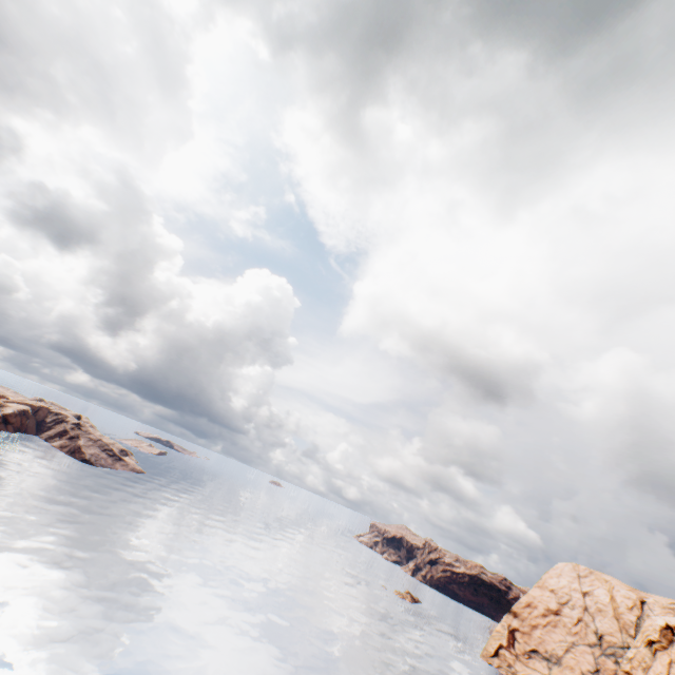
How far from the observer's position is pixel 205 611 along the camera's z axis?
50.2 metres

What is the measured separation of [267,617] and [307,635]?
7208 millimetres

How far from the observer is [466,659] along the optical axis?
244ft

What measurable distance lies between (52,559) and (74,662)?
21.6m

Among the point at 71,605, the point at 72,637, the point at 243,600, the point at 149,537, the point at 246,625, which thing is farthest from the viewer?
the point at 149,537

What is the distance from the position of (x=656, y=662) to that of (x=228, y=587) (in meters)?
76.1

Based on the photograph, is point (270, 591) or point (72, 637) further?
point (270, 591)

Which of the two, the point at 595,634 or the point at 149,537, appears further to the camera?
the point at 595,634

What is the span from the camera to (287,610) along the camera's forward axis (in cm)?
6219

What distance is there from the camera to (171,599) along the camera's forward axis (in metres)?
49.6

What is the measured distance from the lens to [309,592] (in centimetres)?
7612

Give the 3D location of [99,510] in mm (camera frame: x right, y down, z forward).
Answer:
(-51354, 37462, 72875)

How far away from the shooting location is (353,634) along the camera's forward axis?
63.5 m

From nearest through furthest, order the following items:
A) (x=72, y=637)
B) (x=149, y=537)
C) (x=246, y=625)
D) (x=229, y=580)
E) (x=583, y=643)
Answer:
(x=72, y=637), (x=246, y=625), (x=229, y=580), (x=149, y=537), (x=583, y=643)

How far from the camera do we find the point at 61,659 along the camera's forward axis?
3161 cm

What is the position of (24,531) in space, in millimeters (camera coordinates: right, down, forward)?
(-48094, 29765, 51906)

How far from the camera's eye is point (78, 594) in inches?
1657

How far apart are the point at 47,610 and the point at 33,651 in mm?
7212

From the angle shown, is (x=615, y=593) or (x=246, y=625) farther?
(x=615, y=593)

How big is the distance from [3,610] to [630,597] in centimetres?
11294

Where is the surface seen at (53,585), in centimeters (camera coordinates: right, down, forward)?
(-3514, 3070, 4172)

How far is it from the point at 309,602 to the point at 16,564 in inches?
2025

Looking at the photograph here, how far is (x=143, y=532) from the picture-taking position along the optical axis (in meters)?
71.2
